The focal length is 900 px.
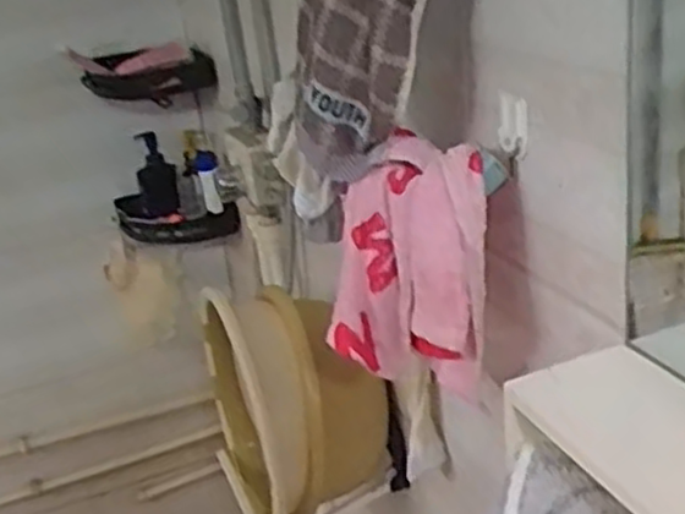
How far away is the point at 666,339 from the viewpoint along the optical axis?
0.595m

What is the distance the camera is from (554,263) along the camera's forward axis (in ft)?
2.147

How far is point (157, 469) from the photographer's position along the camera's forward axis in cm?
204.0

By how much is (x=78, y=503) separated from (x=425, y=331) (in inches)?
60.27

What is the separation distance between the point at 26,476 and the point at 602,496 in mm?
1646

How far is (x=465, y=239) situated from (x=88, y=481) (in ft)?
5.121

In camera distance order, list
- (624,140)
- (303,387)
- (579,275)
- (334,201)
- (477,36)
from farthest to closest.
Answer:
(303,387)
(334,201)
(477,36)
(579,275)
(624,140)

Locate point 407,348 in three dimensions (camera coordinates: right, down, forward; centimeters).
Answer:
(5.5, 7.7, 75.1)

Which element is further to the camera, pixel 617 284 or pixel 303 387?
pixel 303 387

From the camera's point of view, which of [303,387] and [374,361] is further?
[303,387]

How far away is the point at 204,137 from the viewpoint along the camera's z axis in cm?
178.2

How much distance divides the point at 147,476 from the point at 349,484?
1.042 meters

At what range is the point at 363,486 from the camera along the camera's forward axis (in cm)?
113.3

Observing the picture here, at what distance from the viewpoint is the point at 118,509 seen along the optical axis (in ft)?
6.715

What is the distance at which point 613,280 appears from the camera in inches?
22.67

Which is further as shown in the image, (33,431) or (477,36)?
(33,431)

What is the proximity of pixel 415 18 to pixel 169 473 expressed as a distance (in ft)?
5.264

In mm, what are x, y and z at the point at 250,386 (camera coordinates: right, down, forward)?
(-113, 159, 1115)

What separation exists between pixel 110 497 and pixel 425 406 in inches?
50.42

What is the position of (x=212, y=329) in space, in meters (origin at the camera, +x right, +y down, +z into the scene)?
(-0.169, 0.095, 1.189)

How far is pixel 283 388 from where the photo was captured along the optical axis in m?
1.112

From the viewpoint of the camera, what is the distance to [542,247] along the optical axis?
670mm

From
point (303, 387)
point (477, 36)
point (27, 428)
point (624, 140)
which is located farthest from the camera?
point (27, 428)
